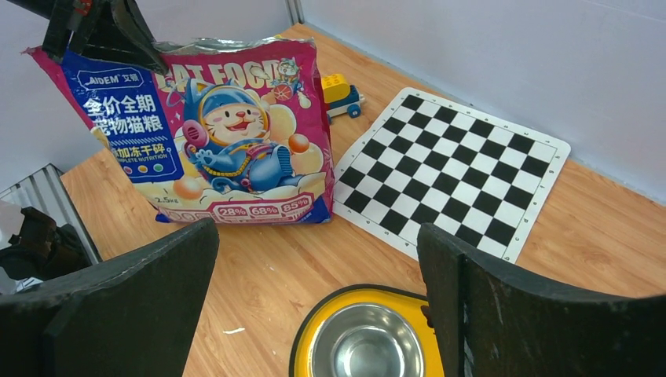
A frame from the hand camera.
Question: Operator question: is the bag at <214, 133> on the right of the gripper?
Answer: No

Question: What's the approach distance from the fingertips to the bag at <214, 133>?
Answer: 234 millimetres

